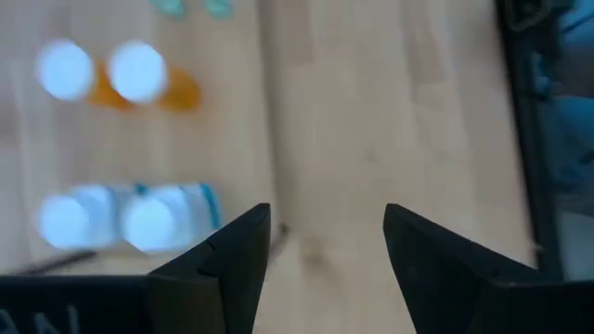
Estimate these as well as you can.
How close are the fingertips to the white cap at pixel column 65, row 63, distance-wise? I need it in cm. About 25.7 centimetres.
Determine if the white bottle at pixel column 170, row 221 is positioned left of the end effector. Yes.
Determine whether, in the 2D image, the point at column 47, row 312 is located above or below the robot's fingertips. Below.
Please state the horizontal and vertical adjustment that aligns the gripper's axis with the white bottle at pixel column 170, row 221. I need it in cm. Left: 10.1 centimetres and down: 5.0 centimetres.
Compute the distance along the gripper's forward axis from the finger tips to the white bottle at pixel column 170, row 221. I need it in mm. About 87 millimetres.
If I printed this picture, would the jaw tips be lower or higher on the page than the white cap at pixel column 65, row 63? Lower.
